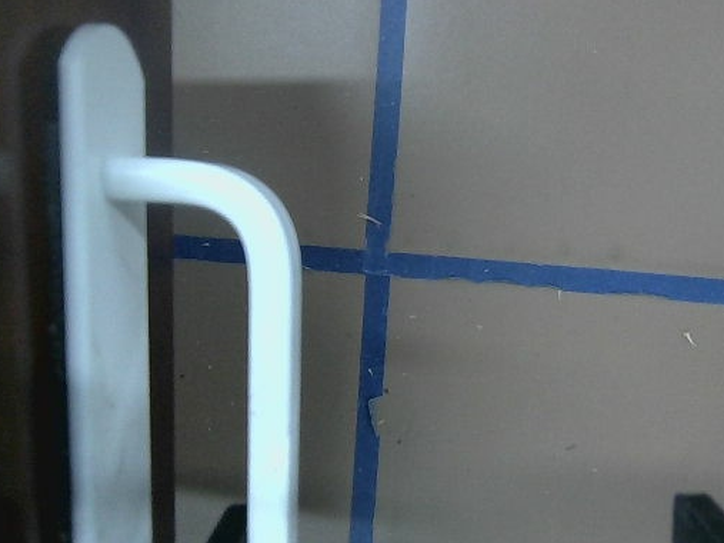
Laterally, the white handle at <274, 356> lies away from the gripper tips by 4.0 centimetres left.
